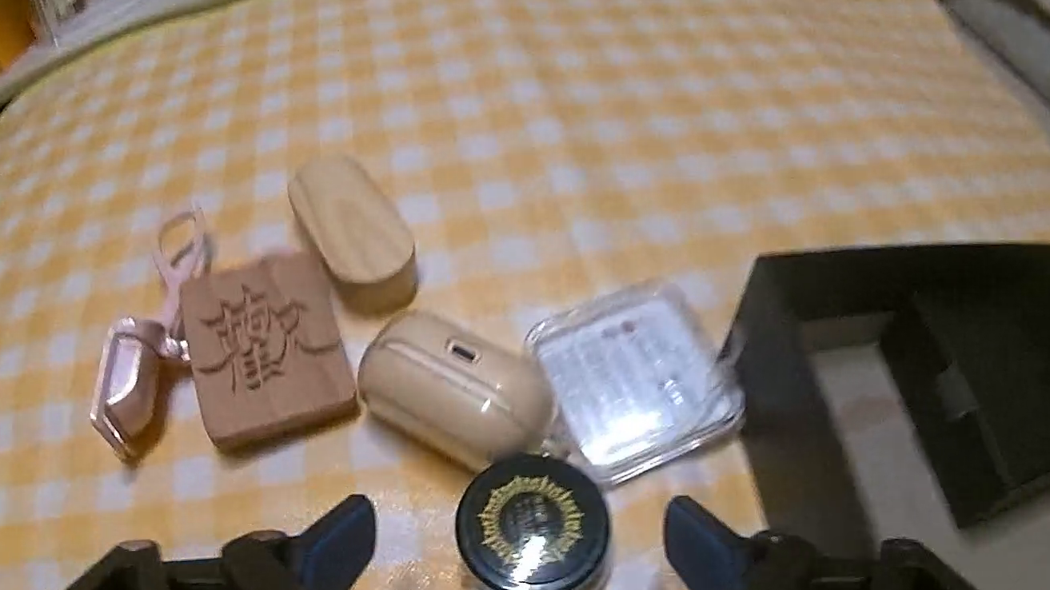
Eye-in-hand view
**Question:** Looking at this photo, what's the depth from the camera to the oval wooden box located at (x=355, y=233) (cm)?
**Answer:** Approx. 25.3 centimeters.

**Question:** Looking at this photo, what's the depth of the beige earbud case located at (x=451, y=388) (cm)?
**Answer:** Approx. 20.6 centimeters.

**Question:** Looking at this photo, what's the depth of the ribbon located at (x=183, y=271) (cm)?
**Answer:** Approx. 25.3 centimeters.

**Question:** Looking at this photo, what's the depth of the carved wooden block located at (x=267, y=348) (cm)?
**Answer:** Approx. 22.6 centimeters.

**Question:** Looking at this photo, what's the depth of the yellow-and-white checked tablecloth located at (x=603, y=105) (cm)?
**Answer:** Approx. 34.1 centimeters.

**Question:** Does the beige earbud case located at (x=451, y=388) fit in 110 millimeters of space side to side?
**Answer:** Yes.

